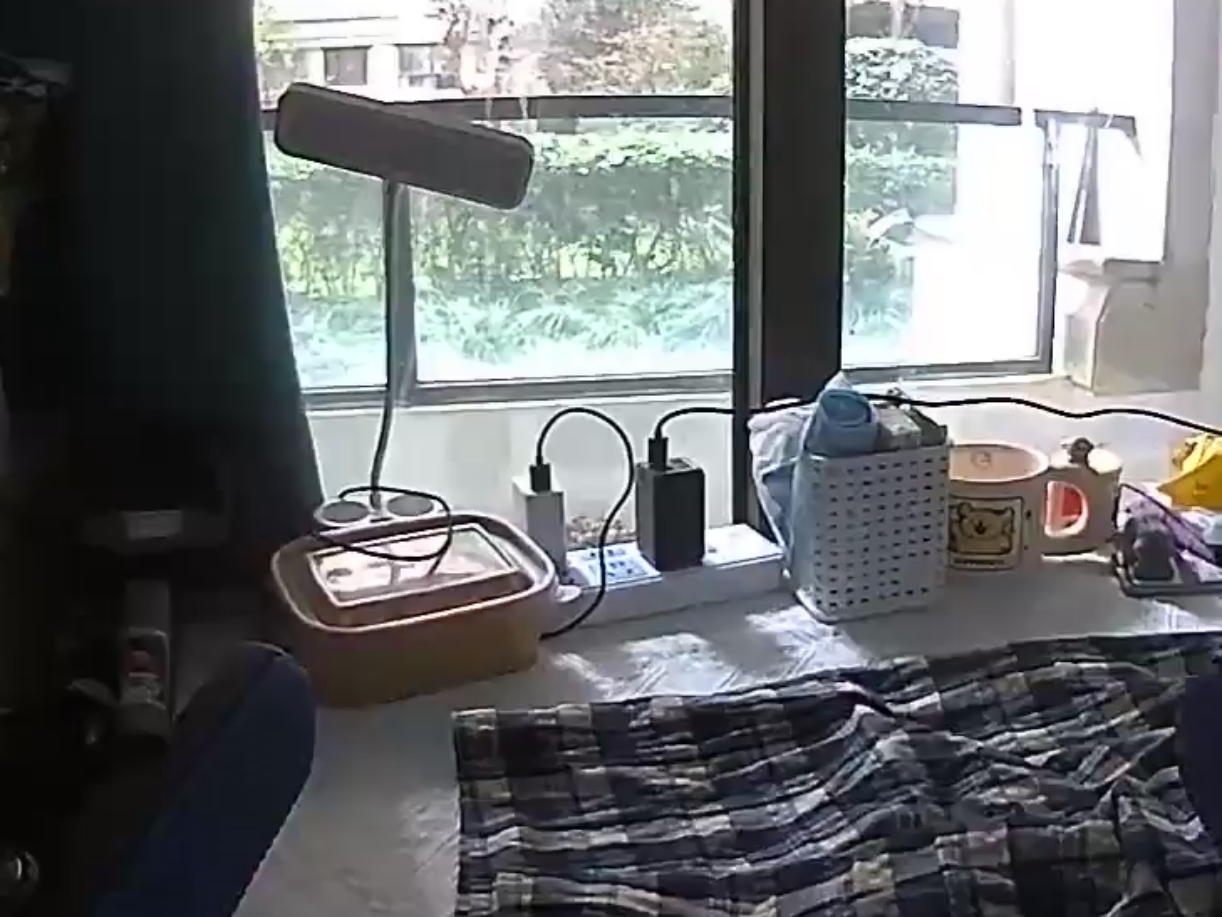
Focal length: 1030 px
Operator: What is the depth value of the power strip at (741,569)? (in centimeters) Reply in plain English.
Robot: The camera depth at the power strip at (741,569) is 70.1 cm.
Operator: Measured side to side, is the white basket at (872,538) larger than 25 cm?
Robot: no
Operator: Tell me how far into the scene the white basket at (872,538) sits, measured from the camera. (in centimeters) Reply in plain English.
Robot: Looking through the camera, the white basket at (872,538) is about 65.9 cm away.
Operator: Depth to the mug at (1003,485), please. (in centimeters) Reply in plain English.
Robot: By my estimate, the mug at (1003,485) is 69.3 cm from the camera.
